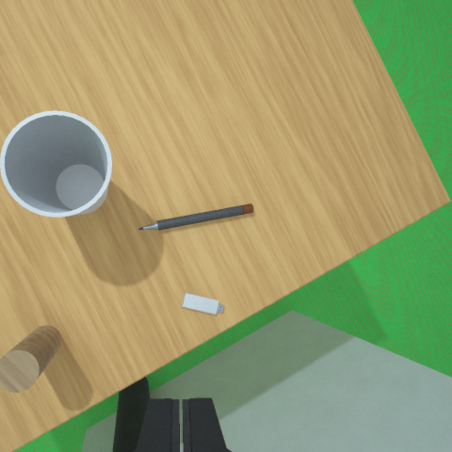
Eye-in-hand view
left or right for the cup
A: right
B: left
B: left
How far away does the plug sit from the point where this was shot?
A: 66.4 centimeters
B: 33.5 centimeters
B: 33.5 centimeters
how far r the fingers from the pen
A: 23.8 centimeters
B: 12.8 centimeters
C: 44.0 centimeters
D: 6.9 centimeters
A: 23.8 centimeters
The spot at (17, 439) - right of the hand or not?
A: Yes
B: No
B: No
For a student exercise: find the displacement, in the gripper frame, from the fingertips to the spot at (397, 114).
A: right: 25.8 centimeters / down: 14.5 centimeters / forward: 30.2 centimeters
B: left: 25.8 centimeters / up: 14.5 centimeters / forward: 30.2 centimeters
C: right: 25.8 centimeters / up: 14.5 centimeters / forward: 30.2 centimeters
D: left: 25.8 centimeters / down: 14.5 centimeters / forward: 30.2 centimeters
C: right: 25.8 centimeters / up: 14.5 centimeters / forward: 30.2 centimeters
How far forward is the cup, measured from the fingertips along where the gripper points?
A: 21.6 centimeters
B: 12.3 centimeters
A: 21.6 centimeters
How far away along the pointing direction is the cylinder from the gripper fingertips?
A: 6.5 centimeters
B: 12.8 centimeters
B: 12.8 centimeters
